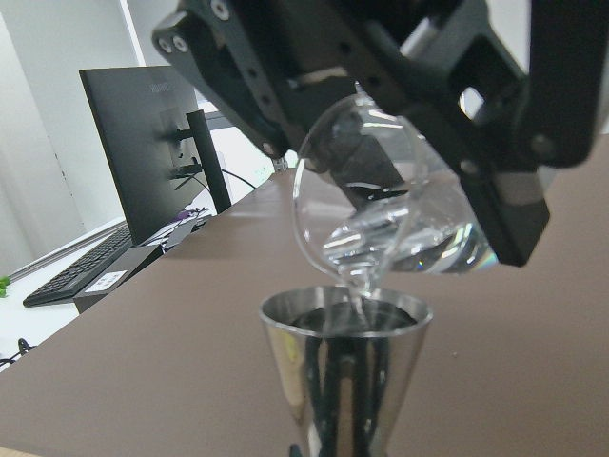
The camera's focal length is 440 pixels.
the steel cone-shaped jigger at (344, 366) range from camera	4.5 inches
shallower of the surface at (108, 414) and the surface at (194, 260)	the surface at (108, 414)
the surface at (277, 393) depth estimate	16.4 inches
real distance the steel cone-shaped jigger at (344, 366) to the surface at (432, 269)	2.4 inches
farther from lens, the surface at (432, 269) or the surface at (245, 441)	the surface at (245, 441)
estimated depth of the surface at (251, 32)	4.7 inches
